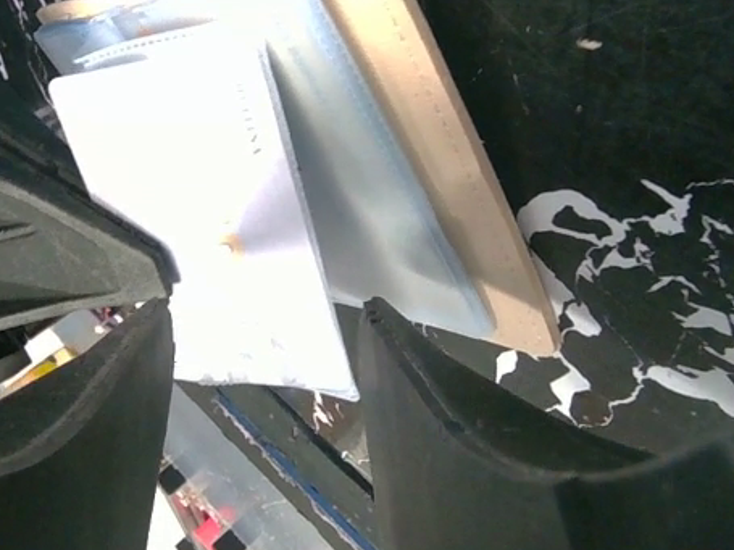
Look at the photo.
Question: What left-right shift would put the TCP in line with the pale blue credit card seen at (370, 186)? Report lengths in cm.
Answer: Right: 2.3 cm.

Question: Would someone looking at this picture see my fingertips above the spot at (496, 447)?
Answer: Yes.

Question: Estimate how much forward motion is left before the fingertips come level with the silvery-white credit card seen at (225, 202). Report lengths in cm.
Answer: 2.0 cm.

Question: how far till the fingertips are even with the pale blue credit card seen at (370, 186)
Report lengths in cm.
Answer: 1.7 cm.

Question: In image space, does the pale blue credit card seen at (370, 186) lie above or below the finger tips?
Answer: Above.

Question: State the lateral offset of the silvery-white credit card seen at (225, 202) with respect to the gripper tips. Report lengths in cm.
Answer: Left: 0.8 cm.

